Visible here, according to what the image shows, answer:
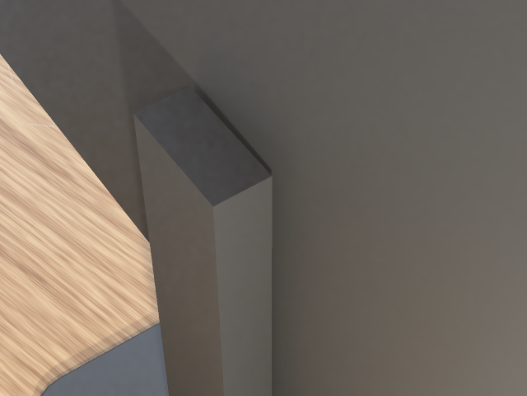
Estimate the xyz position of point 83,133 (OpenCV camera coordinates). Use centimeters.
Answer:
(-9.3, -3.4, 61.8)

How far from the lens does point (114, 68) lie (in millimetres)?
528

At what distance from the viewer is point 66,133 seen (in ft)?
2.13

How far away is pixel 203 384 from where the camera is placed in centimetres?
53.3

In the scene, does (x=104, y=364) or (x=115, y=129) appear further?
(x=104, y=364)

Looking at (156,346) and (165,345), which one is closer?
(165,345)

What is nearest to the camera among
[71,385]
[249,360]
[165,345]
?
[249,360]

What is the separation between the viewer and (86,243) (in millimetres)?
759

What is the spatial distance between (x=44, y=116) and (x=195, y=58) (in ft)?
1.35

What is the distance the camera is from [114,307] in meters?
0.73

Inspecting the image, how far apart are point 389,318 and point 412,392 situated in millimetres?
30

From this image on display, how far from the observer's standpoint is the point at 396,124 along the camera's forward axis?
13.17 inches

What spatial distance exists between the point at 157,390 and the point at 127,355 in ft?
0.10

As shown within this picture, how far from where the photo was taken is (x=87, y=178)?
31.29 inches

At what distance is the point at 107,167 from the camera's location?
23.96 inches

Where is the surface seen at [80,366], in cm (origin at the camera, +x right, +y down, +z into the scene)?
(-10.6, 9.8, 69.1)

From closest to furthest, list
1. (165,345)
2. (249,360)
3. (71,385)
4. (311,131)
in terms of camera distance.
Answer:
(311,131)
(249,360)
(165,345)
(71,385)

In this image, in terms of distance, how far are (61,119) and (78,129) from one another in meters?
0.03

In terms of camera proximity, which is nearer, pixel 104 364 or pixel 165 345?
pixel 165 345

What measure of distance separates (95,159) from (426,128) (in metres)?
0.33

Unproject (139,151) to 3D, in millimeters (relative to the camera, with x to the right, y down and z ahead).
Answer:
(-48, -18, 459)

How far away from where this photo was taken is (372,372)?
0.43m

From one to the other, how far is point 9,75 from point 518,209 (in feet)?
2.02
